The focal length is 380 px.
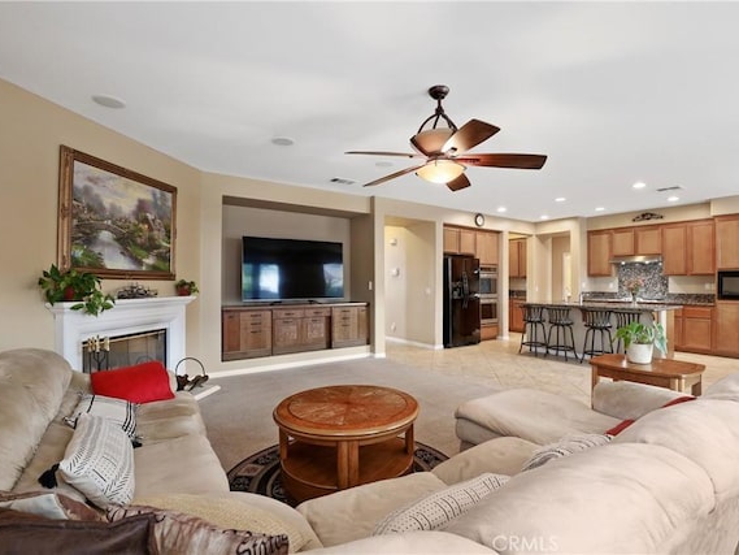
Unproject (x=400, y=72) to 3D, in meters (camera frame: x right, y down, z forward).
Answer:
(0.20, -1.32, 2.43)

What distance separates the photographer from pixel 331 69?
2436mm

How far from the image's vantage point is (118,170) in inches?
140

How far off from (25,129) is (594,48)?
3.81 meters

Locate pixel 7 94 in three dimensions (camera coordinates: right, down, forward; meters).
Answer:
(-2.48, -1.25, 2.64)

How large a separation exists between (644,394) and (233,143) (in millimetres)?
3947

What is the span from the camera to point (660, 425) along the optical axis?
98 cm

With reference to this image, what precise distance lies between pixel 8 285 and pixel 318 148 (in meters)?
2.72

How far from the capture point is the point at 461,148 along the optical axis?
2512 mm

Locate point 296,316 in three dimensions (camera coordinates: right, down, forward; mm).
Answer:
(-1057, 568, 5561)

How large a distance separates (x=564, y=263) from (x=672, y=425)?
30.9 ft

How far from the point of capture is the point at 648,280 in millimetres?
7386

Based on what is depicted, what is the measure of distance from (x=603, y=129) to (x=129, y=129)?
168 inches

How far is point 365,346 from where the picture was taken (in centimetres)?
623

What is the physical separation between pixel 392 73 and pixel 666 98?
2.06m

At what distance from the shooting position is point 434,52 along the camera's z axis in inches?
87.6

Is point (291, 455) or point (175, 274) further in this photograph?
point (175, 274)

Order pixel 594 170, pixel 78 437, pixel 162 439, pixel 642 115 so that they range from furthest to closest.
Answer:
1. pixel 594 170
2. pixel 642 115
3. pixel 162 439
4. pixel 78 437

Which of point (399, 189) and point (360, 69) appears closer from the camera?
point (360, 69)

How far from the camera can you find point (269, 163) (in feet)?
14.7

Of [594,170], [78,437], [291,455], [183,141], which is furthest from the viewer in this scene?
[594,170]

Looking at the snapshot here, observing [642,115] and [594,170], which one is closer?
[642,115]

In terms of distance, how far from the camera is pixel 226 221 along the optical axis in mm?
5581
